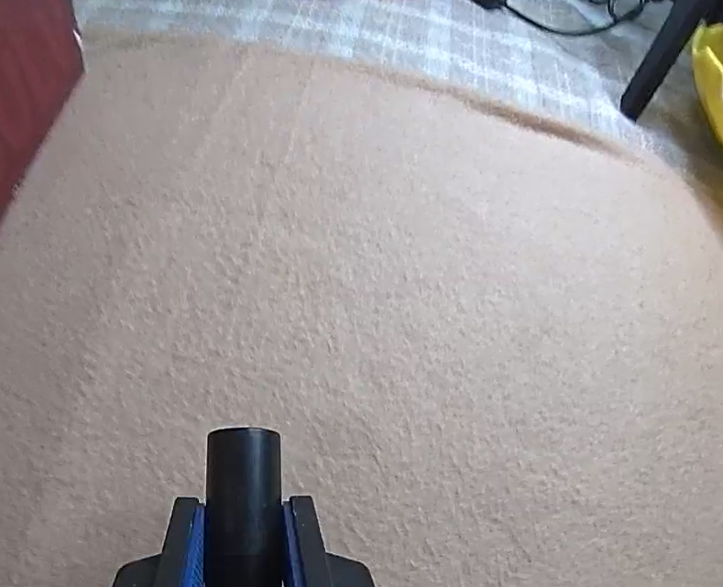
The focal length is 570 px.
Input: Please identify which of the black cylinder located at 242,512 and the point at 315,458 is nearest the camera.
A: the black cylinder located at 242,512
B: the point at 315,458
Output: A: the black cylinder located at 242,512
Input: how far away is the black cylinder located at 242,512 from the point at 248,402
A: 6.5 centimetres
B: 9.8 centimetres
Output: A: 6.5 centimetres
Input: how far away is the point at 255,90 from the camera in this shot
A: 23.9 centimetres
B: 44.0 centimetres
C: 13.0 centimetres
Output: A: 23.9 centimetres
